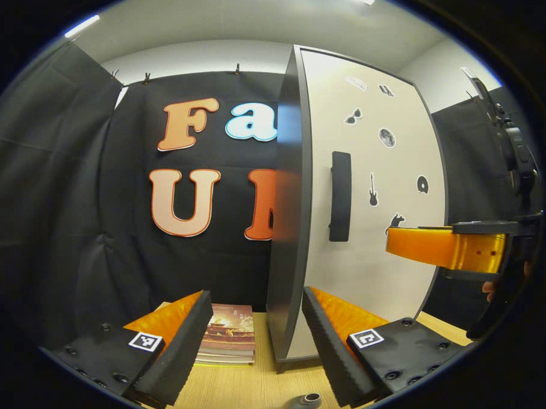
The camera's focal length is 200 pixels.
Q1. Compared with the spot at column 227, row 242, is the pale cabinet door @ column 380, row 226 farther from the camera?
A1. no

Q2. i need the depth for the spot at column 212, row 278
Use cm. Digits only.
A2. 68.9

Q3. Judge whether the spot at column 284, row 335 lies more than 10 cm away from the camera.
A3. yes

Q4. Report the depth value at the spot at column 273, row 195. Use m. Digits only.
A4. 0.707

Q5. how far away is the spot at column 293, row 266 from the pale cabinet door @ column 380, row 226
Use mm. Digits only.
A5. 171

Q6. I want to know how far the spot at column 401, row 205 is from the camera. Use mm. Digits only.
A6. 304

